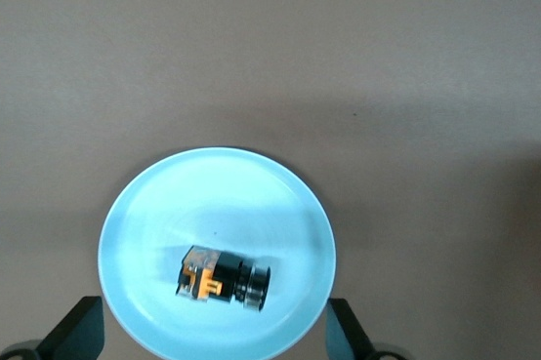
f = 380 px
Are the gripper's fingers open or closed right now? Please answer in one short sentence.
The gripper is open, with its two fingers spread wide apart.
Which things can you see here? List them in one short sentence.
I can see a light blue plate, a black and orange switch-like part, and two dark gripper fingers on a grey-brown surface.
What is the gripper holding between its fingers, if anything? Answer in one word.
Nothing
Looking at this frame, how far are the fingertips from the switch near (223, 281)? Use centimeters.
11 centimetres
